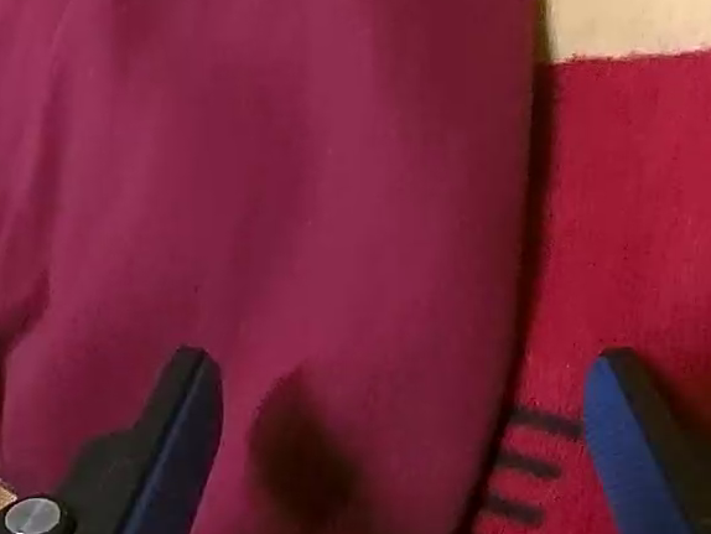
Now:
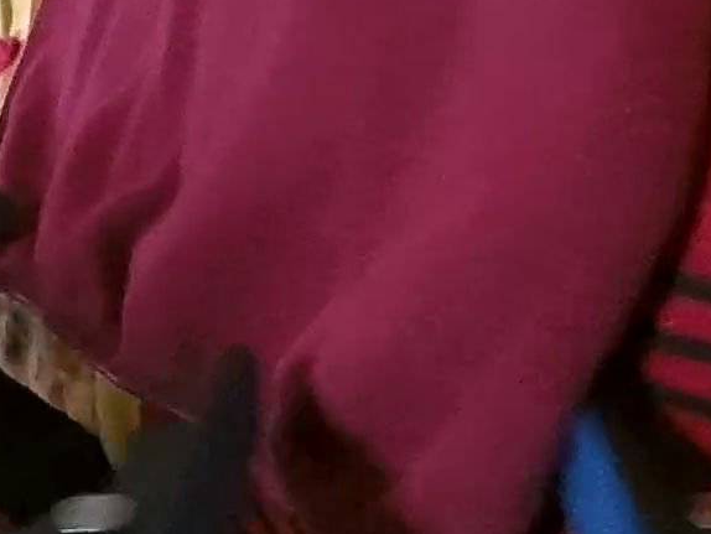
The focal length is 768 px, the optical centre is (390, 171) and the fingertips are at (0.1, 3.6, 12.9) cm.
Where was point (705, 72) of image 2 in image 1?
[519, 233]
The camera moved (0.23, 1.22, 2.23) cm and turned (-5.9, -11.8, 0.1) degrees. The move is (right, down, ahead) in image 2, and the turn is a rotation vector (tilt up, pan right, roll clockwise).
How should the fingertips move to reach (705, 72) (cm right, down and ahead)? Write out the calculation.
Match in image 1: (519, 233)
Lens distortion: too large to triangulate
Estimated depth ≈ 10.9 cm
Right of the camera ≈ 4.8 cm
Down from the camera ≈ -1.5 cm
Offset = (right, down, depth) − fingertips = (4.8, -1.5, 10.9) − (0.1, 3.6, 12.9) = (4.7, -5.1, -2.0) cm
Would the fingertips close on that exact spot? no
